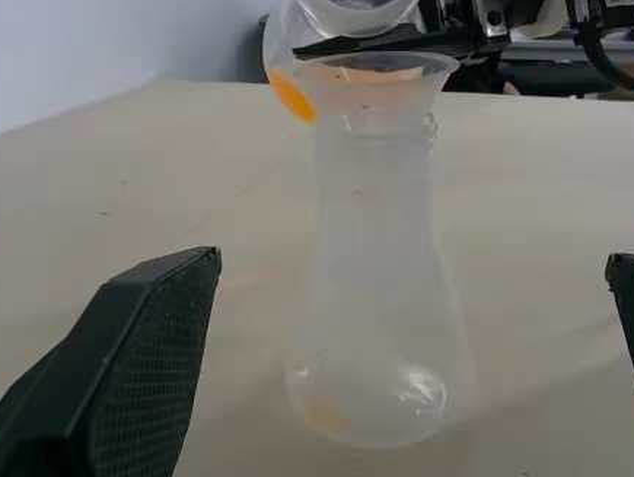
Is the distance from the camera to the spot at x=502, y=24 smaller than the distance from the camera to the spot at x=487, y=406?

yes

Is the distance from the camera to the spot at x=451, y=415 smaller than the distance from the camera to the spot at x=161, y=328?

no

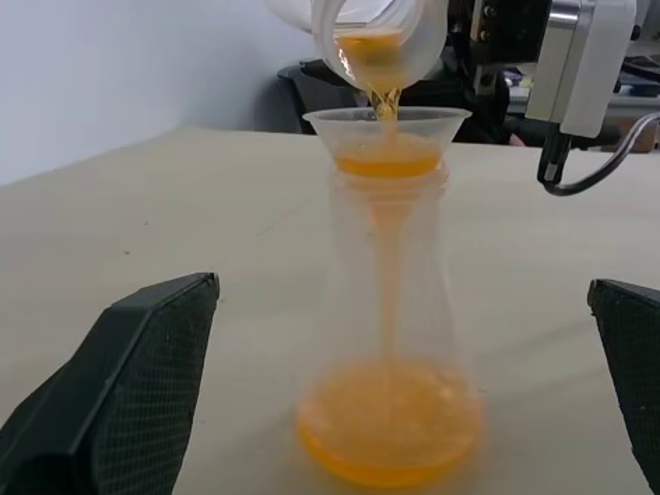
Is the distance from the camera to the spot at x=133, y=361 smaller than the distance from the camera to the spot at x=213, y=288?

yes

Is the distance from the camera to the spot at x=629, y=9 smaller than the distance from the camera to the spot at x=176, y=376?

no

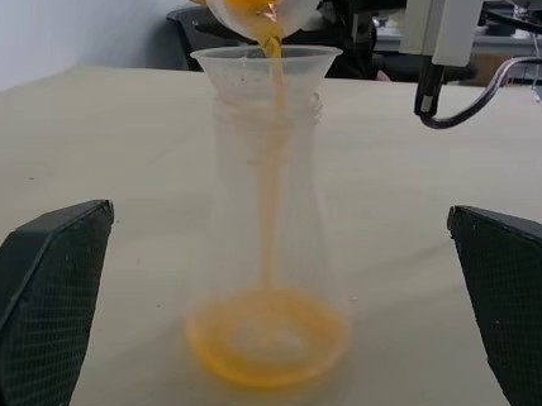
Is the distance from the camera to the spot at x=457, y=24 smaller than the distance from the camera to the spot at x=56, y=320?

no

